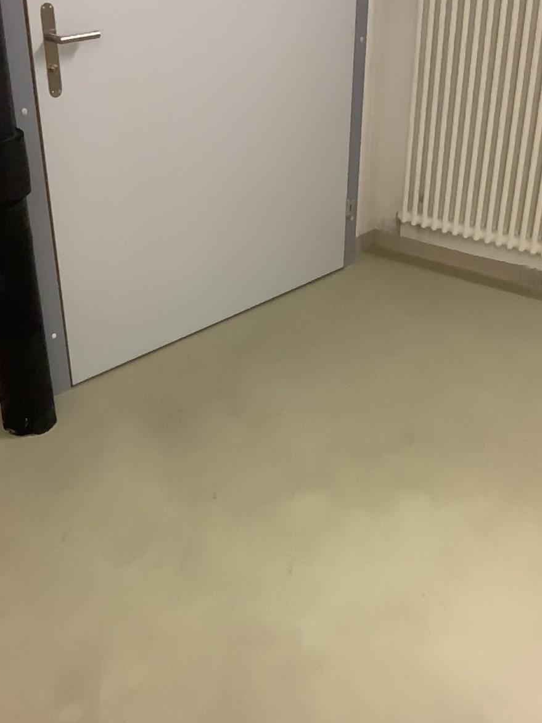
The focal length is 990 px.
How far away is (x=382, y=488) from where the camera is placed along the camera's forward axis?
258 cm

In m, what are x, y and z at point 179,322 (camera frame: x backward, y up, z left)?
(-3.33, 0.13, 0.31)

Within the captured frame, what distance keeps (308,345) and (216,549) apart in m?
1.13

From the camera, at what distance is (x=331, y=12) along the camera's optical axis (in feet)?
11.3

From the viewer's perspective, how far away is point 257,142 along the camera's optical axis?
3366 millimetres

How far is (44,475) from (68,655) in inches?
27.4

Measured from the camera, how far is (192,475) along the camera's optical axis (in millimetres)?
2632

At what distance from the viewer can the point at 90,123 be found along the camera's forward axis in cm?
280

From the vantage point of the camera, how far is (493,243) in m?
3.73

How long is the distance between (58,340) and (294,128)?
3.83 ft

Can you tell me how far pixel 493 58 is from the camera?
3464mm

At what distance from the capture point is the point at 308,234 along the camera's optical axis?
12.3 ft

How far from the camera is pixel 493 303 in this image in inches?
143

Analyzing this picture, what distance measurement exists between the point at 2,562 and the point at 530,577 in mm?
1235

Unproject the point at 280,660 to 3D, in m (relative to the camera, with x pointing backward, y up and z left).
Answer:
(-2.03, -0.62, -0.02)

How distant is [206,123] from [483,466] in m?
1.38

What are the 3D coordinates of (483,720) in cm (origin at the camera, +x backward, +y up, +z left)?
(-188, -70, -42)
